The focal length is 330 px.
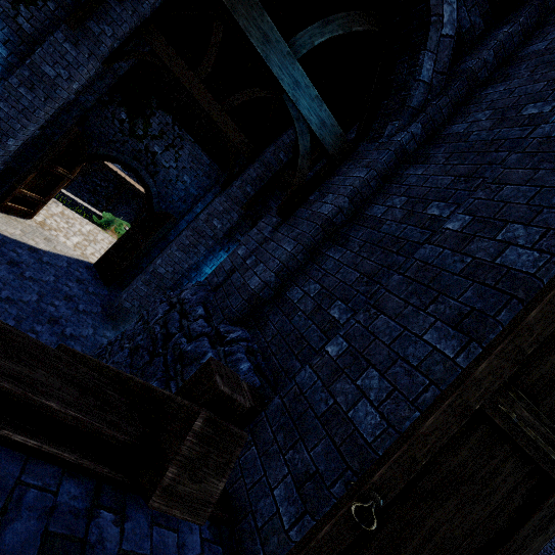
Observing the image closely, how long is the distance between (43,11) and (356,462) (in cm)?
1118

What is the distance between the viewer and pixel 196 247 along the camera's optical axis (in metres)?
10.5

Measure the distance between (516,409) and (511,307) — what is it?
72 centimetres

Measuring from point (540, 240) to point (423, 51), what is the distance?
148 inches

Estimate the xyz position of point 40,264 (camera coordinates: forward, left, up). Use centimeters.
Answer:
(982, 685, 36)

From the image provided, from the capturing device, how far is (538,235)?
2151mm

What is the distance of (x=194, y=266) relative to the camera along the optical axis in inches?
431

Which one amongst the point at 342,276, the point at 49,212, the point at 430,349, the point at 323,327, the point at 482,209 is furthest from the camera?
the point at 49,212

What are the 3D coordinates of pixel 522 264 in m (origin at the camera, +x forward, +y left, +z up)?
(2.09, -1.62, 0.08)

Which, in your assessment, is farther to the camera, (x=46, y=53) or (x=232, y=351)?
(x=46, y=53)

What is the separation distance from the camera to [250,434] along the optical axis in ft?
8.99

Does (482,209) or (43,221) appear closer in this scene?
(482,209)

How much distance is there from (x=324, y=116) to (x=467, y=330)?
4335 millimetres

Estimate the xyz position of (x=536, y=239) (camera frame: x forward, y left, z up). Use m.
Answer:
(2.14, -1.75, 0.25)

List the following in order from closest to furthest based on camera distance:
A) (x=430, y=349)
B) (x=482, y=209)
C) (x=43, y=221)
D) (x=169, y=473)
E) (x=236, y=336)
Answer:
(x=169, y=473)
(x=430, y=349)
(x=482, y=209)
(x=236, y=336)
(x=43, y=221)

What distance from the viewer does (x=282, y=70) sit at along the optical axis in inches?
191

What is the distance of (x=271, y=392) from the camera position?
3.32 m

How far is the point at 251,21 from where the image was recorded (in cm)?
454

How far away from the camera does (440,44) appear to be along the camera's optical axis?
4528 millimetres

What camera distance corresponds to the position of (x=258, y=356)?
3852 millimetres

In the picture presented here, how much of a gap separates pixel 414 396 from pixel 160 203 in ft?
41.3

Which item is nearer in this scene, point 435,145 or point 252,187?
point 435,145

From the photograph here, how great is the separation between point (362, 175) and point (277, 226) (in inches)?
64.9
